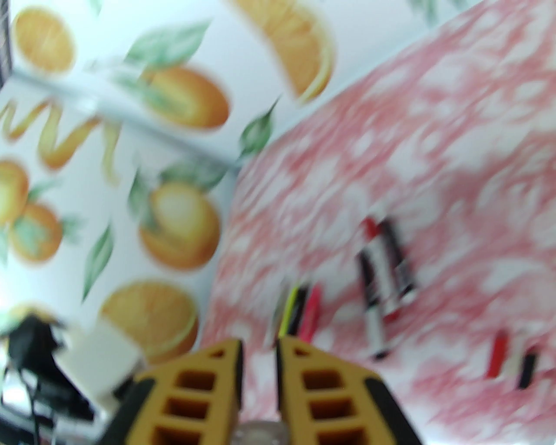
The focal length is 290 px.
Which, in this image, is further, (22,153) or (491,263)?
(22,153)

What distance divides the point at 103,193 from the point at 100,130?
0.678ft

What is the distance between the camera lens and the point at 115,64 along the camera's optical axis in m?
0.616

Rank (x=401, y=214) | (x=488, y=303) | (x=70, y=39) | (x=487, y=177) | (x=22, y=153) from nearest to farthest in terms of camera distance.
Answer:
1. (x=488, y=303)
2. (x=487, y=177)
3. (x=401, y=214)
4. (x=70, y=39)
5. (x=22, y=153)

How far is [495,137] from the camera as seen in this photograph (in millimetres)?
233

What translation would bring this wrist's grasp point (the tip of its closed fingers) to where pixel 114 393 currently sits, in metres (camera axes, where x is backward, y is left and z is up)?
(-0.009, 0.070, -0.036)

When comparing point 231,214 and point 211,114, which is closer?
point 211,114

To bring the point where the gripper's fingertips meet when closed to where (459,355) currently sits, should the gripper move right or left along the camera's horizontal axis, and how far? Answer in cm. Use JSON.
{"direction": "right", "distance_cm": 18.8}

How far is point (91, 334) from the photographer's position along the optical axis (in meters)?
0.112

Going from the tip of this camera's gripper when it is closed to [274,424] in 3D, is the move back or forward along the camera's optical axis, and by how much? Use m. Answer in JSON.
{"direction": "back", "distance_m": 0.032}

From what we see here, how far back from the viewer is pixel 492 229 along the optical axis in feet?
0.707

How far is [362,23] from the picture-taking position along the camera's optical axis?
423mm

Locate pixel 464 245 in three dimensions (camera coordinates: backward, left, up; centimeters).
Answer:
(-24.0, -21.1, -3.7)

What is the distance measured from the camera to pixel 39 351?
5.45 inches

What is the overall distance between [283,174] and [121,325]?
598mm

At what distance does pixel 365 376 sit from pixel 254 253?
1.896ft

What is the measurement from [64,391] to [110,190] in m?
0.711

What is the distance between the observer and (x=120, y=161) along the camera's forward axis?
2.616ft

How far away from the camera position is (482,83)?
258 millimetres

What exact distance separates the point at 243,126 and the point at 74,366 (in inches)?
29.92

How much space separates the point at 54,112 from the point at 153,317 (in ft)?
2.335

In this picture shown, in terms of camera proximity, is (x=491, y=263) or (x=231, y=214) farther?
(x=231, y=214)

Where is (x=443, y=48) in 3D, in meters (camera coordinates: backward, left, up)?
(-0.329, -0.290, 0.256)

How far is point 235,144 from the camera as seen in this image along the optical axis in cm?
87.5

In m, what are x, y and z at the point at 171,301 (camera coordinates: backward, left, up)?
(-0.780, 0.259, -0.266)

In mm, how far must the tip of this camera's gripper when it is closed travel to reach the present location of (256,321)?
463

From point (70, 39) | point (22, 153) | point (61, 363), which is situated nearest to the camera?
point (61, 363)
